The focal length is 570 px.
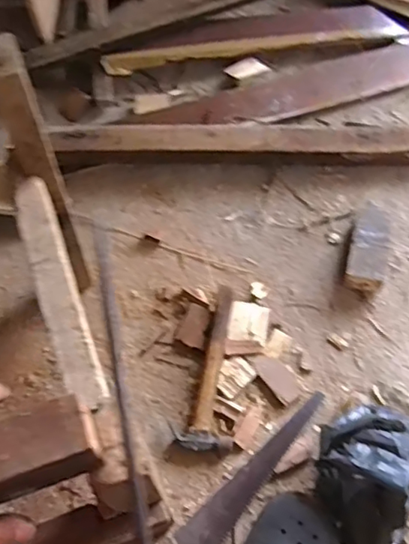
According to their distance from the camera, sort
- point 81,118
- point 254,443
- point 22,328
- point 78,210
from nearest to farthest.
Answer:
1. point 254,443
2. point 22,328
3. point 78,210
4. point 81,118

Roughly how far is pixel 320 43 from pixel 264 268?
48.7cm

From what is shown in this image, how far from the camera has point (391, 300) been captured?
896 millimetres

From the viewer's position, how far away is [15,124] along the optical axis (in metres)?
0.597

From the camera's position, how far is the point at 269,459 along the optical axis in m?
0.763

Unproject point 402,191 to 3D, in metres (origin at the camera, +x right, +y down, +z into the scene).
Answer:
(0.336, -0.135, 0.991)

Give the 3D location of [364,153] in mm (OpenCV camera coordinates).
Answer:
(270, -199, 991)

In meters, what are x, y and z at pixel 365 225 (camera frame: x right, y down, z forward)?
(0.257, -0.073, 0.930)

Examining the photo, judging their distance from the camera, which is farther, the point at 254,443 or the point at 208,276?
the point at 208,276

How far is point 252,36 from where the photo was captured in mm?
1129

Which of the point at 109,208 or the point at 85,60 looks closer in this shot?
the point at 109,208

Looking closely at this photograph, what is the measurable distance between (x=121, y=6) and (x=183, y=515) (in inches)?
38.63

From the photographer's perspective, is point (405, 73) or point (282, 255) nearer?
point (282, 255)

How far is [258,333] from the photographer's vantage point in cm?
86.1

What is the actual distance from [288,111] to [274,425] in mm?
581

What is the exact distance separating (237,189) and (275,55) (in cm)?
31.2

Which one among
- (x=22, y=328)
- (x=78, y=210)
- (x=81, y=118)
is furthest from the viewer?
(x=81, y=118)

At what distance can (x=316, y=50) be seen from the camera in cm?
112.7

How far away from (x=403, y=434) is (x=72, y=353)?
40.9 centimetres

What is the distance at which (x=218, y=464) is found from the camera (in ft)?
2.547

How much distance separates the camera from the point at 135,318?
88.6cm

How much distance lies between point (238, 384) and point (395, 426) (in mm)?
226

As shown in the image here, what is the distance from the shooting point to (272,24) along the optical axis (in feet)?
3.751
